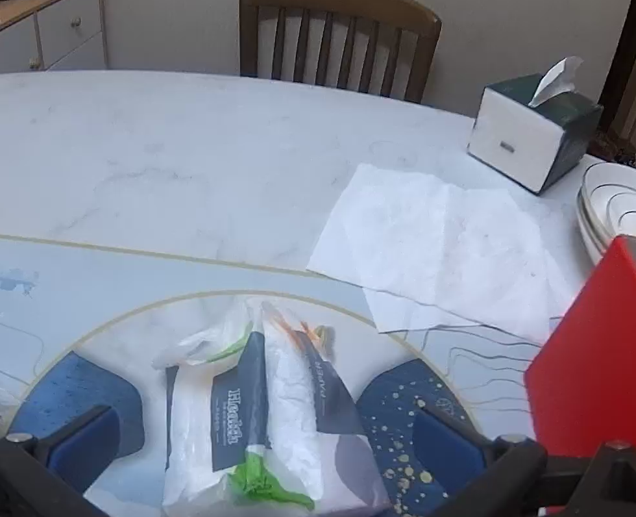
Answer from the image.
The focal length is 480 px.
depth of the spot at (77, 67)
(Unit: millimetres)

about 963 mm

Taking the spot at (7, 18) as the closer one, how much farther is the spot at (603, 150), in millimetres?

about 1752 mm

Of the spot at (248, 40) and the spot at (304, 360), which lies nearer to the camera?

the spot at (304, 360)

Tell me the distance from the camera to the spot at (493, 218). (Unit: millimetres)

about 375 mm

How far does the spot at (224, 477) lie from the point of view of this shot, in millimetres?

about 160 mm

